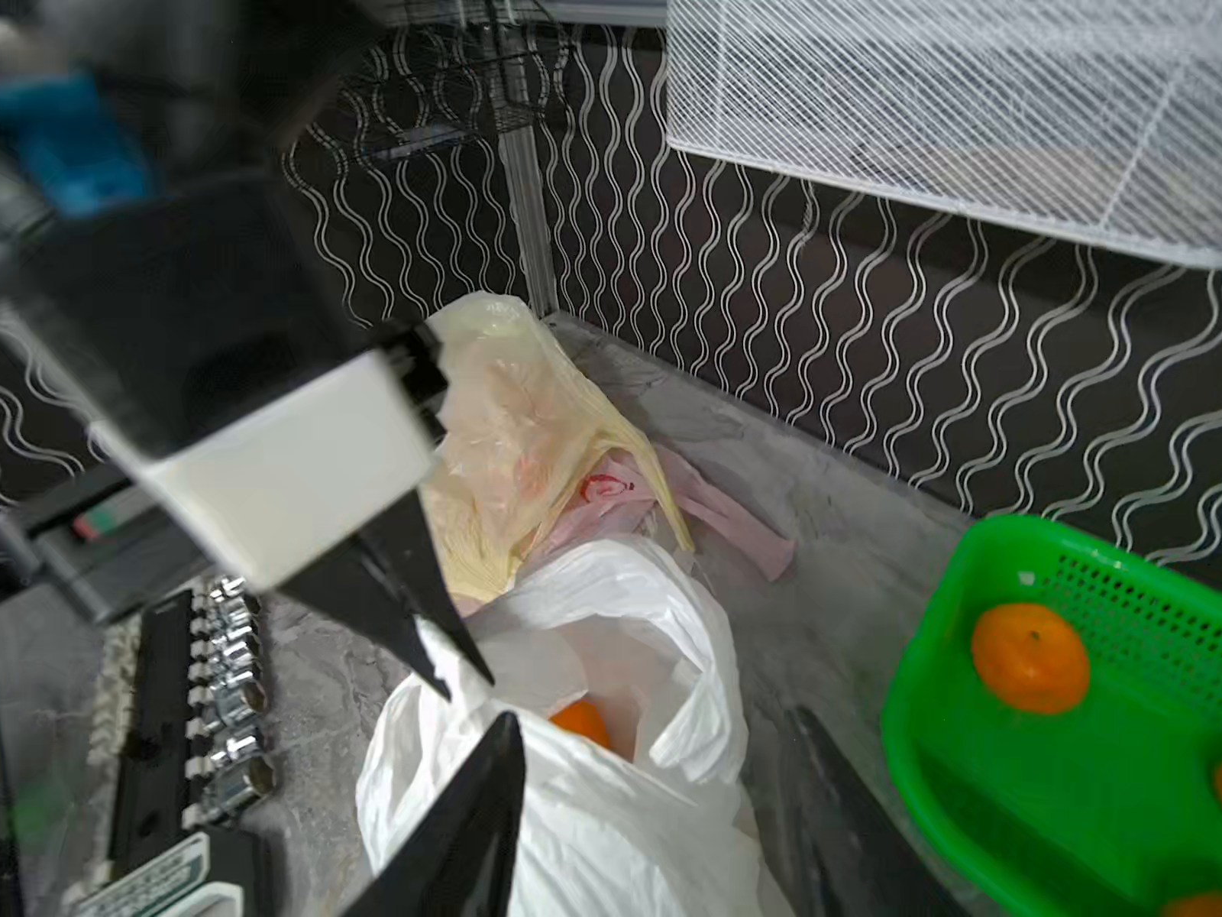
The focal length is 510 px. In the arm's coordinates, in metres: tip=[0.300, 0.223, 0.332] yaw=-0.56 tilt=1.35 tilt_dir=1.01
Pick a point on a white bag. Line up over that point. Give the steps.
White bag: at (610, 835)
Going straight down, the gripper lands at: (655, 868)
Offset right in the picture: about -0.012 m
Offset up in the picture: about 0.006 m
Picture right, in the arm's axes = (cos(yaw), sin(yaw)) = (cos(-0.56), sin(-0.56)) = (0.847, -0.531)
Picture up, in the arm's axes = (-sin(yaw), cos(yaw)) = (0.531, 0.847)
Move = offset right * picture right + offset up * picture up = -0.012 * (0.847, -0.531) + 0.006 * (0.531, 0.847) = (-0.007, 0.011) m
Goal = tip + move = (0.300, 0.223) + (-0.007, 0.011) = (0.293, 0.234) m
Distance to move = sqrt((-0.007)^2 + 0.011^2) = 0.013 m
Lined up before moving (within 0.02 m)? 0.013 < 0.02, so yes
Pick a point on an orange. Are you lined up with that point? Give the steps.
Orange: at (1032, 663)
Going straight down, the gripper lands at: (655, 868)
Offset right in the picture: about 0.282 m
Offset up in the picture: about 0.164 m
Picture right, in the arm's axes = (cos(yaw), sin(yaw)) = (cos(-0.56), sin(-0.56)) = (0.847, -0.531)
Picture up, in the arm's axes = (-sin(yaw), cos(yaw)) = (0.531, 0.847)
Move = offset right * picture right + offset up * picture up = 0.282 * (0.847, -0.531) + 0.164 * (0.531, 0.847) = (0.326, -0.011) m
Goal = tip + move = (0.300, 0.223) + (0.326, -0.011) = (0.626, 0.212) m
Distance to move = sqrt(0.326^2 + (-0.011)^2) = 0.326 m
Lined up (within 0.02 m)? 0.326 >= 0.02, so no
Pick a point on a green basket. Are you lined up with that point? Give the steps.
Green basket: at (1068, 807)
Going straight down, the gripper lands at: (655, 868)
Offset right in the picture: about 0.292 m
Offset up in the picture: about 0.092 m
Picture right, in the arm's axes = (cos(yaw), sin(yaw)) = (cos(-0.56), sin(-0.56)) = (0.847, -0.531)
Picture up, in the arm's axes = (-sin(yaw), cos(yaw)) = (0.531, 0.847)
Move = offset right * picture right + offset up * picture up = 0.292 * (0.847, -0.531) + 0.092 * (0.531, 0.847) = (0.296, -0.077) m
Goal = tip + move = (0.300, 0.223) + (0.296, -0.077) = (0.596, 0.146) m
Distance to move = sqrt(0.296^2 + (-0.077)^2) = 0.306 m
Lined up (within 0.02 m)? 0.306 >= 0.02, so no
